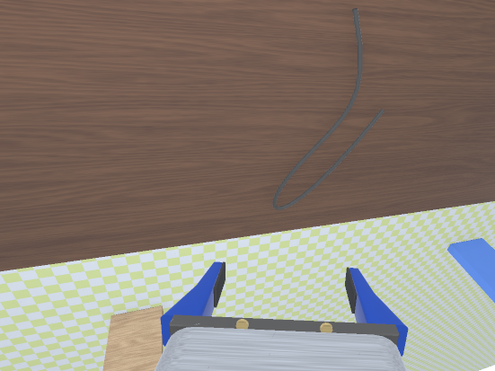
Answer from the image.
To line up with the surface at (116, 102), the gripper must shift left.
To aim the arm at the surface at (55, 75), jog it 20.1 centimeters left and 10.7 centimeters up.
